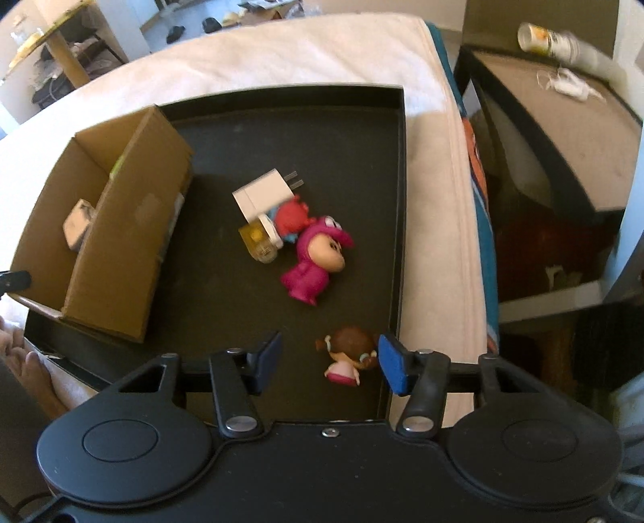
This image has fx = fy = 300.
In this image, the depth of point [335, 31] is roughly 15 in.
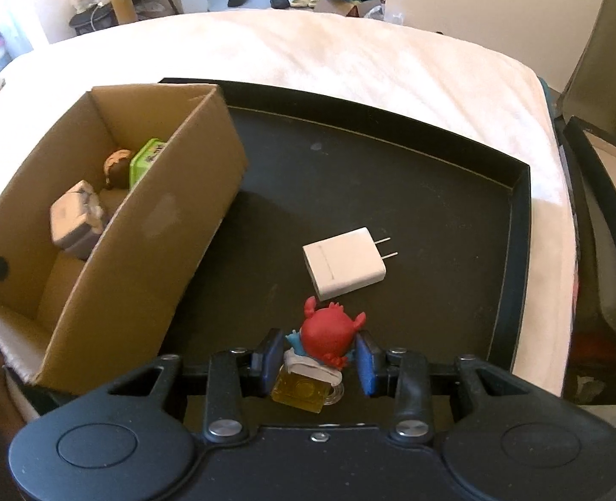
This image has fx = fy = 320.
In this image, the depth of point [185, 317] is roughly 8 in.
